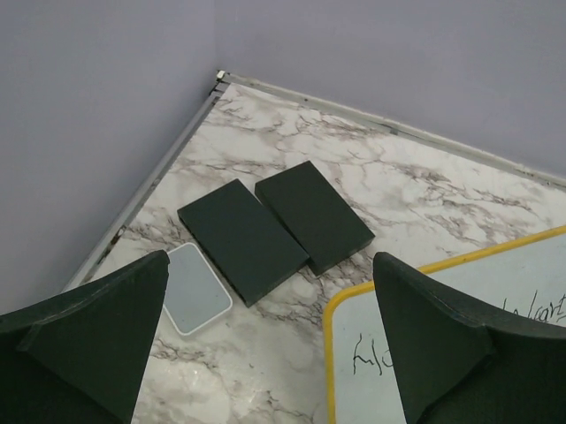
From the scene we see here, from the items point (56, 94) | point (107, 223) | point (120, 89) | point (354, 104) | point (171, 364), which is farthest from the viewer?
point (354, 104)

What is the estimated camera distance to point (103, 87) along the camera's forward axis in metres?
0.40

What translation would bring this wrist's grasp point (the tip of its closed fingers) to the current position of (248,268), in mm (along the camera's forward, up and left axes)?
(280, -45, 40)

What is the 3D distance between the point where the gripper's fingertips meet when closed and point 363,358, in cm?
17.5

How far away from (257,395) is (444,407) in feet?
1.08

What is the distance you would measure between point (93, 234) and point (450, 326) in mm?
488

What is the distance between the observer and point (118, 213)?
0.49 m

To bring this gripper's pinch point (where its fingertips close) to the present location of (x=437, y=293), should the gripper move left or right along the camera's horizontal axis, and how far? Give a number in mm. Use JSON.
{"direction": "right", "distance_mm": 49}

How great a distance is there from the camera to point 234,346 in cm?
39.6

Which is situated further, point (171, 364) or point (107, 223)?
point (107, 223)

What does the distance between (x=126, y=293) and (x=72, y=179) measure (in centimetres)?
35.0

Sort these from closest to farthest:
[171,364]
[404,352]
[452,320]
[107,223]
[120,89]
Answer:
1. [452,320]
2. [404,352]
3. [171,364]
4. [120,89]
5. [107,223]

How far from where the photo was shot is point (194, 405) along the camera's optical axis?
35.9 centimetres

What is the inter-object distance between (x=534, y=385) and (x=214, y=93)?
67.4 cm

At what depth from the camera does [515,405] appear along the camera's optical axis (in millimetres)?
61

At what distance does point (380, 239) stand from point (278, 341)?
212 millimetres

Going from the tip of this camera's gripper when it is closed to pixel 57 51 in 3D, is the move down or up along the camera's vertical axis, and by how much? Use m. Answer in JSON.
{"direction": "up", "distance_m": 0.174}

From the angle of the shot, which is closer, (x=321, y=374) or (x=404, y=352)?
(x=404, y=352)

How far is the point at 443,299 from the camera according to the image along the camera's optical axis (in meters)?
0.09

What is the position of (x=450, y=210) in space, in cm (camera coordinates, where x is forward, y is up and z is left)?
(55.8, 0.9, -26.6)

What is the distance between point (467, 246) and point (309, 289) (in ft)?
0.85

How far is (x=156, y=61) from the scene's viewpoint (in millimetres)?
484

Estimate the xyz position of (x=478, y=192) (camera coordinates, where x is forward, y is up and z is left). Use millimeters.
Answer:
(589, 42, -329)

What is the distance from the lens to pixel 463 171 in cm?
61.3

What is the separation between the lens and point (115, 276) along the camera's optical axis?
112 mm

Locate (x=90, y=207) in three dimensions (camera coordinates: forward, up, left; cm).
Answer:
(44.3, 1.2, 25.1)

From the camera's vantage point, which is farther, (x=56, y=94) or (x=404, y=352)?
(x=56, y=94)
